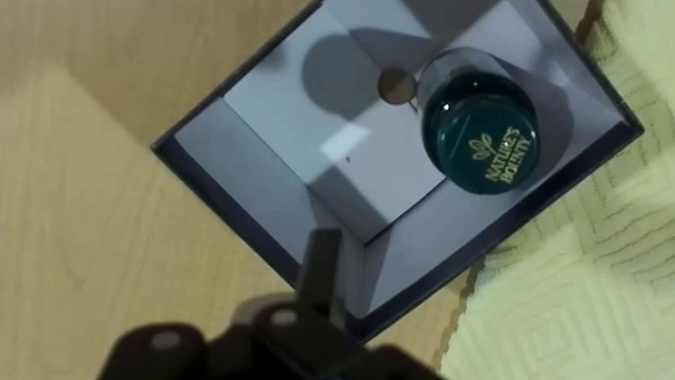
At which pixel can you see a yellow towel, and how far away, in m? Not visible? Then just say 'absent'.
column 652, row 179, 0.361 meters
Give the depth of point column 279, row 356 relative to the camera. In m, please.
About 0.106 meters.
Point column 370, row 153 from the medicine bottle at column 480, row 119, distance? In m, please. Not visible? Then just say 'absent'.
Best guess: 0.119 meters.
